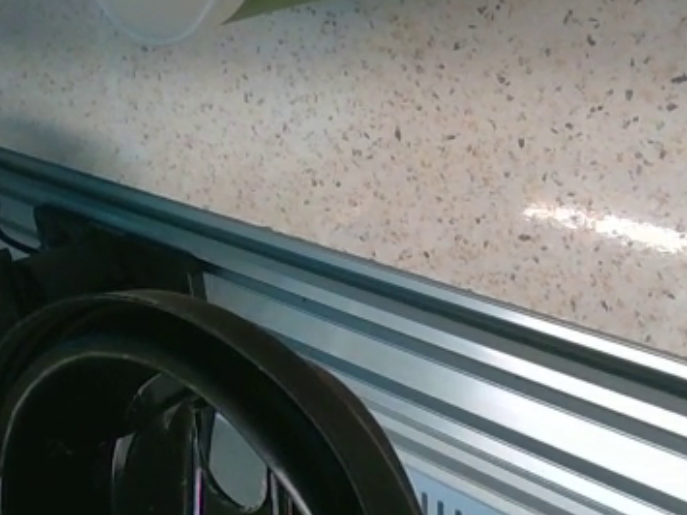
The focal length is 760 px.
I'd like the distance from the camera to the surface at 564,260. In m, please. 0.293m.
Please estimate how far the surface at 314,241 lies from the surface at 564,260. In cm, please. 14.4cm.
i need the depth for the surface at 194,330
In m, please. 0.087m.
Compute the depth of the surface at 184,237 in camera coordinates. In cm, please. 48.0cm.
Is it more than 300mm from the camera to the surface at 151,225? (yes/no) Yes.
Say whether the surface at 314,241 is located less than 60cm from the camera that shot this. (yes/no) Yes.
